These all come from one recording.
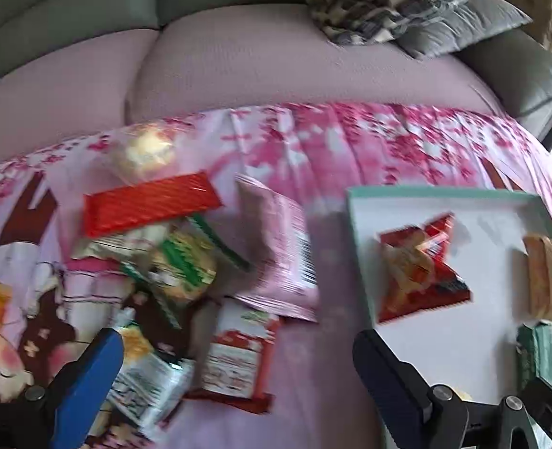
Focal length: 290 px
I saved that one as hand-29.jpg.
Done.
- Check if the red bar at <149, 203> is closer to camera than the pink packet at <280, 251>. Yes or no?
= No.
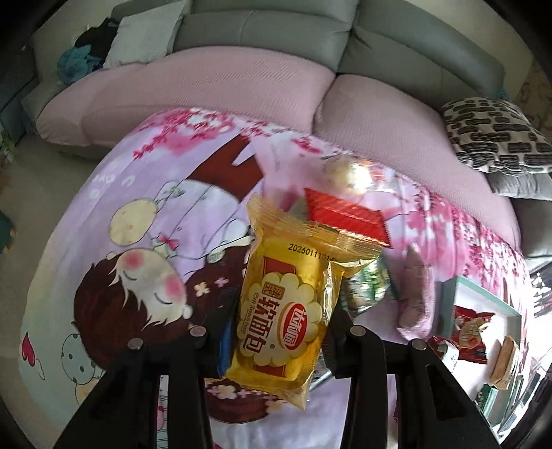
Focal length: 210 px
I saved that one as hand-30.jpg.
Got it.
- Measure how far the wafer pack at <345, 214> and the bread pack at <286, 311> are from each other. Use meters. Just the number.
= 0.169
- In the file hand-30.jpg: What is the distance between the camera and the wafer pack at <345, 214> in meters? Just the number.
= 0.224
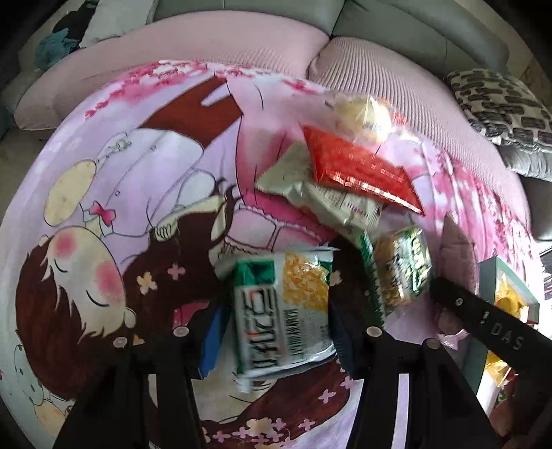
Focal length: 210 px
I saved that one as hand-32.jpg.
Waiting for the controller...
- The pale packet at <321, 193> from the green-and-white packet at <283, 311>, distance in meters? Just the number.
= 0.075
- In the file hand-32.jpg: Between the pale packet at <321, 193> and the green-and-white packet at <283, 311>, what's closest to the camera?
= green-and-white packet
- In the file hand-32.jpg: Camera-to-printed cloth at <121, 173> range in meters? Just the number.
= 0.123
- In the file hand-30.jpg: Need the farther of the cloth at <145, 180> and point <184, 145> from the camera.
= point <184, 145>
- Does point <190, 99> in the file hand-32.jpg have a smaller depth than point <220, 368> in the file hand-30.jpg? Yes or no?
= No.
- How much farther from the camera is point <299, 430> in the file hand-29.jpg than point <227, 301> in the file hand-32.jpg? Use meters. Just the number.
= 0.058
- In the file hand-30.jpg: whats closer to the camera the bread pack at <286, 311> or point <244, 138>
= bread pack at <286, 311>
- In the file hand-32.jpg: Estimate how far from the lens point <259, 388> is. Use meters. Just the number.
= 0.101
